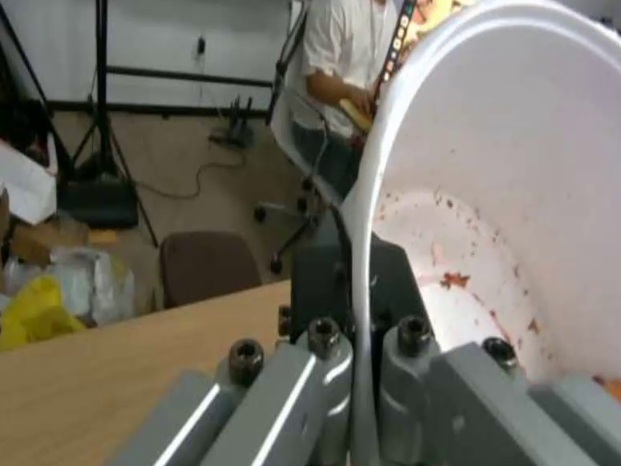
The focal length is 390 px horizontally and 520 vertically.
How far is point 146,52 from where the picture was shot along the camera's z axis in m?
2.489

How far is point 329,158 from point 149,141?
1.361m

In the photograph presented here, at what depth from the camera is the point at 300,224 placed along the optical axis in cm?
248.5

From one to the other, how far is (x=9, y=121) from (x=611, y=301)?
2.414 metres

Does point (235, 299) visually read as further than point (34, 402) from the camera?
Yes

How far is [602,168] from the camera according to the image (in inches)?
8.32

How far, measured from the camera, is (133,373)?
0.557m

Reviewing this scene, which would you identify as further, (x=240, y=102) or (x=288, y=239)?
(x=240, y=102)

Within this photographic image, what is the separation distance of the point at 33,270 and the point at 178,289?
2.478 ft

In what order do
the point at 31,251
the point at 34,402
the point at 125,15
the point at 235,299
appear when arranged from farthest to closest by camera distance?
1. the point at 125,15
2. the point at 31,251
3. the point at 235,299
4. the point at 34,402

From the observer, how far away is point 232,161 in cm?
273.7

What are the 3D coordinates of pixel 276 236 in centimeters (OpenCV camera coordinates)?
(-21.0, 1.3, 237.0)

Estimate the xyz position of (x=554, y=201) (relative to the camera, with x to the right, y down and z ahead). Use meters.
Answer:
(0.141, -0.014, 0.225)

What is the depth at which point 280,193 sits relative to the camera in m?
2.684

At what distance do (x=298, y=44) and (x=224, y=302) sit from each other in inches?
53.63

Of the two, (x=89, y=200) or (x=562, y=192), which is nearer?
(x=562, y=192)

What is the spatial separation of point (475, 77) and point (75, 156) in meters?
1.956

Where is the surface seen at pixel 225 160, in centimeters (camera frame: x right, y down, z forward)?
(-59.5, -38.4, 272.3)

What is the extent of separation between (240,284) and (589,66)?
1085 millimetres

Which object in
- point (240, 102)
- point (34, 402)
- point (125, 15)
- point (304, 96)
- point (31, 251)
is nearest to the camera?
point (34, 402)

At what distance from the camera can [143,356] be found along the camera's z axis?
582 mm

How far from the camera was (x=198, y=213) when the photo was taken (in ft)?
7.405

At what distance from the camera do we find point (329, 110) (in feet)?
5.895
